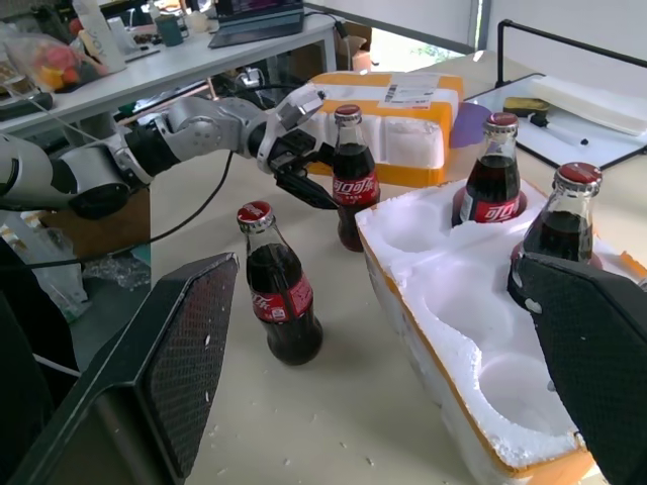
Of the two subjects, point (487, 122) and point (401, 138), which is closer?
point (487, 122)

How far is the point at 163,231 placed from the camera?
1.867ft

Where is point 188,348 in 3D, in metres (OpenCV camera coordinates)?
(-0.023, 0.019, 0.070)

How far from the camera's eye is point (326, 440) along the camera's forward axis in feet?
1.098

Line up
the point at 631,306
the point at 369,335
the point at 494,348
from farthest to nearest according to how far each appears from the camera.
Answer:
the point at 369,335 → the point at 494,348 → the point at 631,306

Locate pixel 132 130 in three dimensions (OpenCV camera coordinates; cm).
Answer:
(-22.1, -13.0, 47.5)

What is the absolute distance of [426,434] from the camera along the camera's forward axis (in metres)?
0.323

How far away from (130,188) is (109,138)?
63 millimetres

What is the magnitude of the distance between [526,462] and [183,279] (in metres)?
0.228

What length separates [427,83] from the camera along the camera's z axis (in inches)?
23.90

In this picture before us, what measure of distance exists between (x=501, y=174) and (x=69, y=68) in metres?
1.502

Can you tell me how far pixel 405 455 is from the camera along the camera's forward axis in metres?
0.315

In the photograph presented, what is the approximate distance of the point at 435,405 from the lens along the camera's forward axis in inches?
13.33

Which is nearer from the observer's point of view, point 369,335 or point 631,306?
point 631,306

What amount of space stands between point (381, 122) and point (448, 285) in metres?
0.281

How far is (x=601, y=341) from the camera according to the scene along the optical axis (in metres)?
0.070

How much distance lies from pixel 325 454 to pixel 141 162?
37.3 cm

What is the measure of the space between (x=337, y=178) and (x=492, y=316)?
208 millimetres

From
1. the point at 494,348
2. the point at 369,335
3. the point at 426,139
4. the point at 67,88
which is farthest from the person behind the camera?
the point at 67,88

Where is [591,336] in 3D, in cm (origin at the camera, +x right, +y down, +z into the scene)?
(5.0, 1.8, 7.3)

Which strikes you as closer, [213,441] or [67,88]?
[213,441]

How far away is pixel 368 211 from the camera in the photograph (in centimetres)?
39.2

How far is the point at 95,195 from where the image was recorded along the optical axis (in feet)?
1.478
